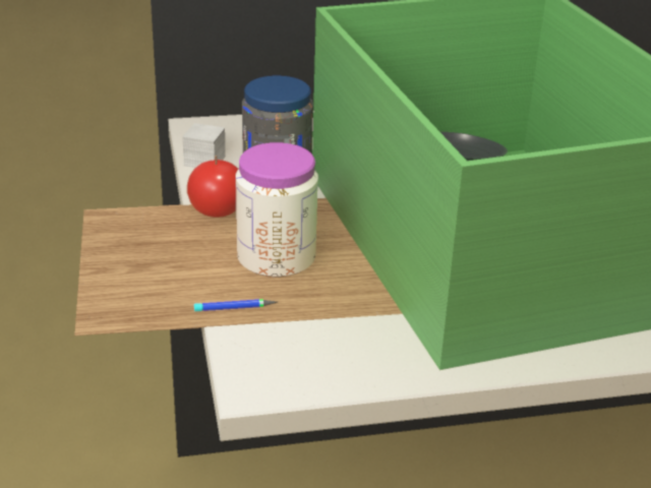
Looking through the camera, the block @ (203, 144) is about 132.6 cm away.
The jar @ (277, 209) appears at a camera distance of 109.1 cm.
Measured point to point, the block @ (203, 144) and the pen @ (232, 305) are 31.0 cm apart.
Checking pixel (318, 164) against the pen @ (232, 305), the one with less depth is the pen @ (232, 305).
The difference in camera distance, pixel (531, 46) minus pixel (633, 59), is 18.5 cm.
Of pixel (423, 156) and pixel (133, 458), the one sitting further away is pixel (133, 458).
